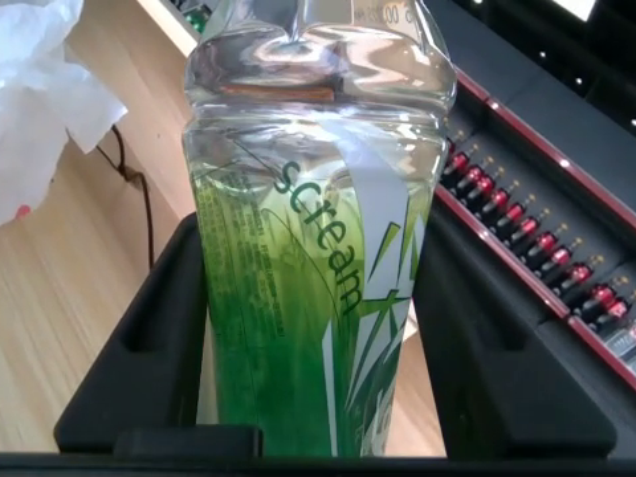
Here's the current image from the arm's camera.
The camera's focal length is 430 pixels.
> From the camera, how far is the spot at (456, 415), in cm?
Approximately 8.6 centimetres.
> What's the depth to the spot at (301, 192), in cm?
It's roughly 8.0 centimetres from the lens.
> Say the depth of the spot at (232, 325). Measure in cm.
Roughly 9.2 centimetres from the viewpoint.
> Say how far the spot at (74, 168) is from the spot at (232, 325). Measure in cm.
Just about 41.5 centimetres.
> How far away from the viewer does the spot at (484, 237) sit, in cm?
Maybe 179.7 centimetres.
